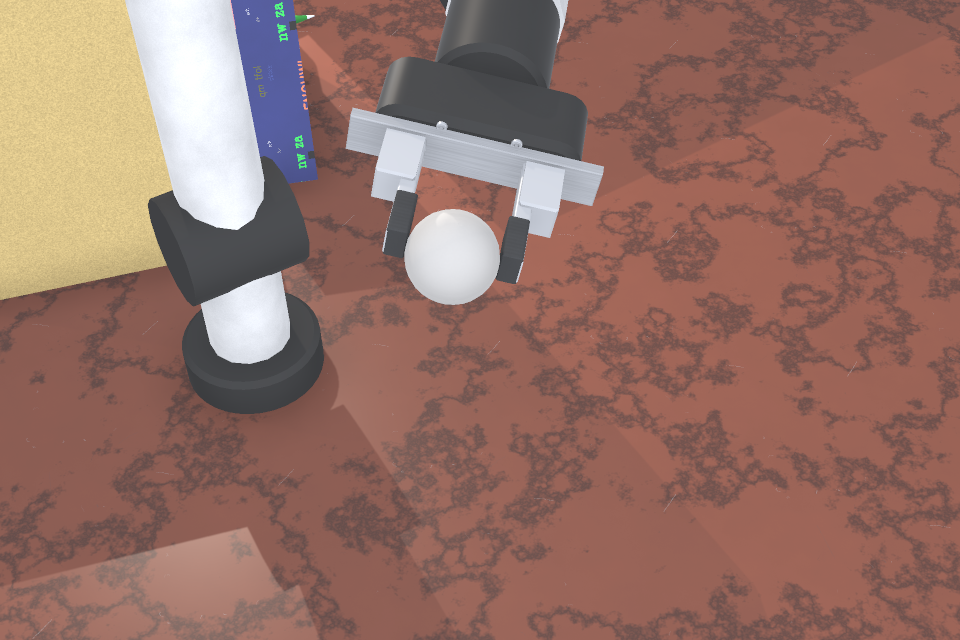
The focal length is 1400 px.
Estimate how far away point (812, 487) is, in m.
0.962
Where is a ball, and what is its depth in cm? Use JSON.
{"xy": [452, 257], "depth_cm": 56.4}
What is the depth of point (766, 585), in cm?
91.0
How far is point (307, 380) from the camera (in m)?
1.021
